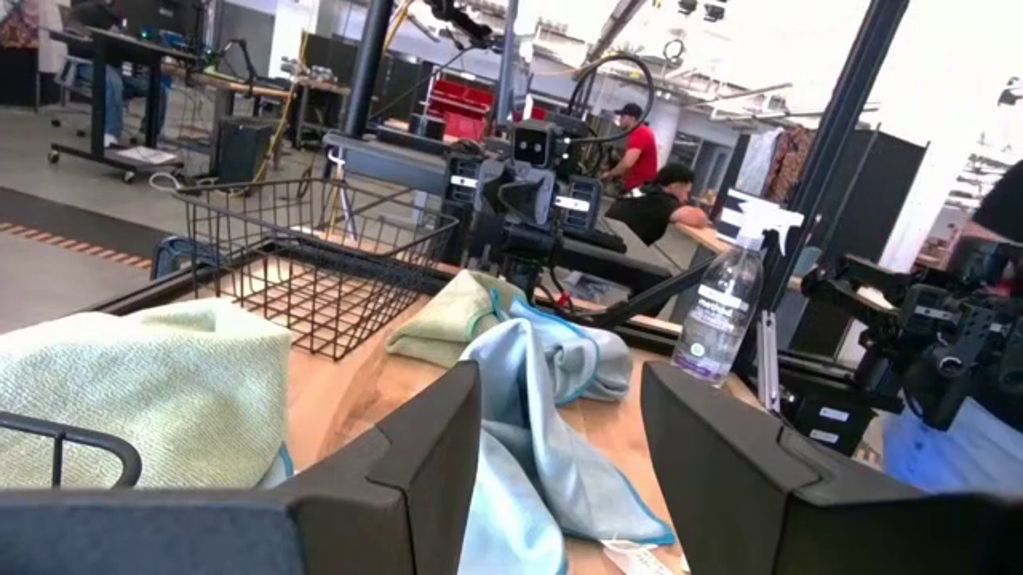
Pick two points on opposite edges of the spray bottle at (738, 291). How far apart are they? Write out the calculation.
Physical span ≈ 7.5 cm
Edges: (705, 275), (757, 300)
Apparent span = √((757 − 705)² + (300 − 275)²) = 58 px
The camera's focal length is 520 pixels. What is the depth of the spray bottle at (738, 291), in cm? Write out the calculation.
Distance from the camera = focal length × physical span ÷ apparent span = 520 × 7.5 ÷ 58 = 67.2 cm
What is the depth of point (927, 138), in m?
3.607
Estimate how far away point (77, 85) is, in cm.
422.3
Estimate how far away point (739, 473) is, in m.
0.069
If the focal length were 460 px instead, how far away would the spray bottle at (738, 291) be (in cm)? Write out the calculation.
Distance from the camera = focal length × physical span ÷ apparent span = 460 × 7.5 ÷ 58 = 59.5 cm
